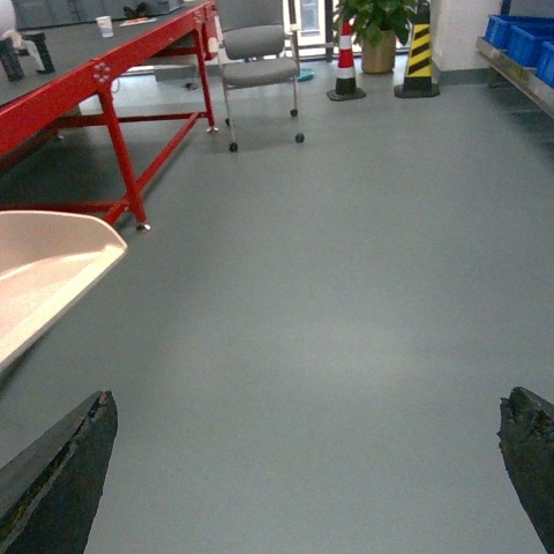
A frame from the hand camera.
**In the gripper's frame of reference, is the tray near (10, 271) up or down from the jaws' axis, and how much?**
Down by 0.110 m.

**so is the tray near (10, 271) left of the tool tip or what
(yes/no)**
Yes

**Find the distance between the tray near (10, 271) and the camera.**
0.381 m.

